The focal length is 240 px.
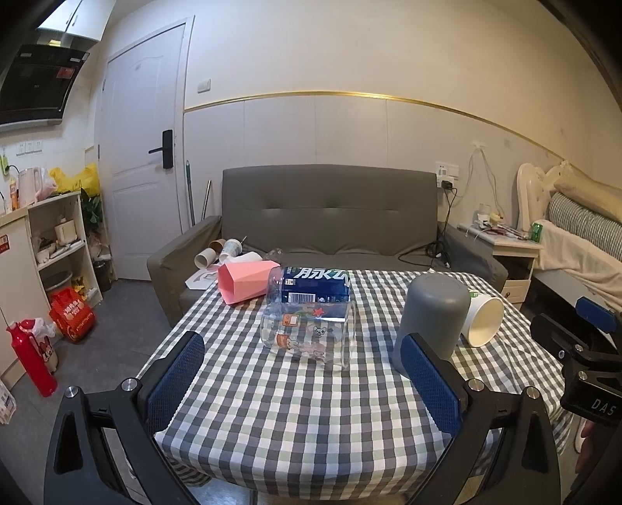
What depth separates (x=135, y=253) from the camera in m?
1.499

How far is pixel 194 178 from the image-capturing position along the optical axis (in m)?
1.280

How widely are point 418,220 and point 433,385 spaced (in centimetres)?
124.5

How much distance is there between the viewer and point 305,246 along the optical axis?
4.006ft

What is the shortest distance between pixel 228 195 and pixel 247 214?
6.14 inches

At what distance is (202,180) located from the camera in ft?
4.209

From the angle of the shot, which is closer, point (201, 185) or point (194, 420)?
point (194, 420)

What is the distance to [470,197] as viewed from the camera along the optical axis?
3.892ft

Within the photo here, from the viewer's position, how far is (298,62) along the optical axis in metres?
0.994

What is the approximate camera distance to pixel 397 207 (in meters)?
1.144

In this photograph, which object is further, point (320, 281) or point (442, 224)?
point (442, 224)

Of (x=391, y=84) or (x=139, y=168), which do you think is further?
(x=139, y=168)

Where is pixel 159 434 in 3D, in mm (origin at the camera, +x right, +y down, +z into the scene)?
(-131, 155, 149)

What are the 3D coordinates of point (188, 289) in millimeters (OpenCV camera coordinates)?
(-459, 92, 886)

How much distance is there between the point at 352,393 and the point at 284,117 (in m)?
1.326

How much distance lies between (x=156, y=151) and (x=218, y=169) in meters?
0.480

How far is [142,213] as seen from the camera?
1.383m

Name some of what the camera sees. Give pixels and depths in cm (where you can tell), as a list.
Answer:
- clear printed cup (309, 334)
- blue-labelled bottle (315, 286): 31.2 cm
- grey sofa (331, 218): 118.3 cm
- pink cup (243, 280): 34.8 cm
